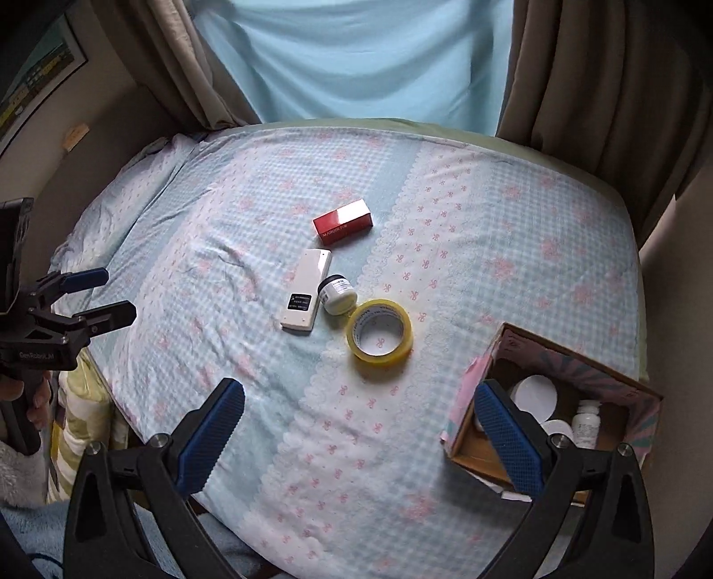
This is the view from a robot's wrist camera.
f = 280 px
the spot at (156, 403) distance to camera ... 44.2 cm
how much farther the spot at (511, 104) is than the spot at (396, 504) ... 17.9 cm
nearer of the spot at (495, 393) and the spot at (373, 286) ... The spot at (495, 393)
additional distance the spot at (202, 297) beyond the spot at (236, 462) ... 16.3 cm
